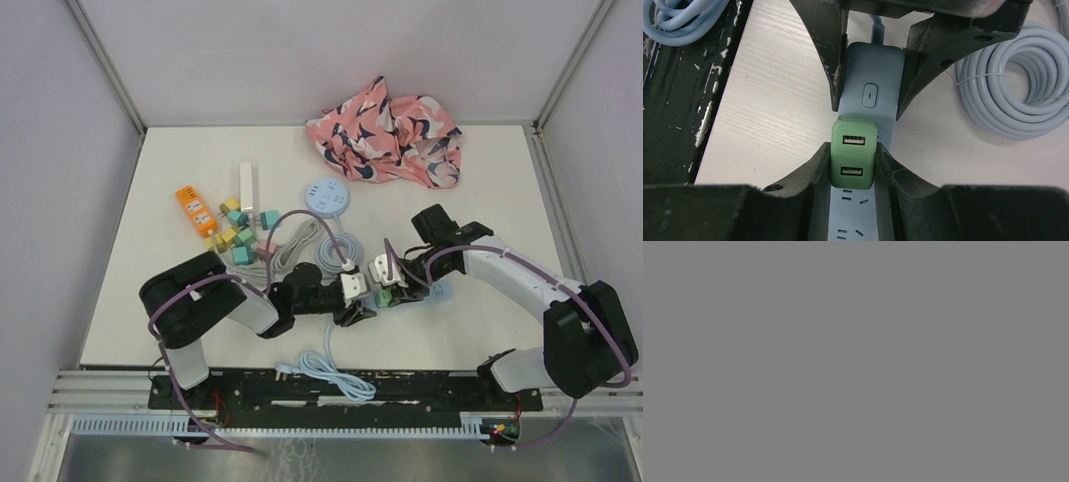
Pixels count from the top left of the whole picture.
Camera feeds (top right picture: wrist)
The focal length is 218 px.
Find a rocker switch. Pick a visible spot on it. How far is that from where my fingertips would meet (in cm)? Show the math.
Where the fingertips would meet: at (852, 145), depth ~ 15.0 cm
Rocker switch: at (870, 95), depth ~ 16.0 cm
Ahead = object depth - fingertip depth = 16.0 - 15.0 = 1.0 cm
Right of the fingertips ~ 1.3 cm
Down from the fingertips ~ -3.6 cm
Straight-line distance = sqrt(ahead**2 + right**2 + down**2) = sqrt(1.0**2 + 1.3**2 + (-3.6)**2) = 4.0 cm
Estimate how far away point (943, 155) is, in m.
0.230
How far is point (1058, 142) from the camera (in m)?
0.238
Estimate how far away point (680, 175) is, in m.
0.212
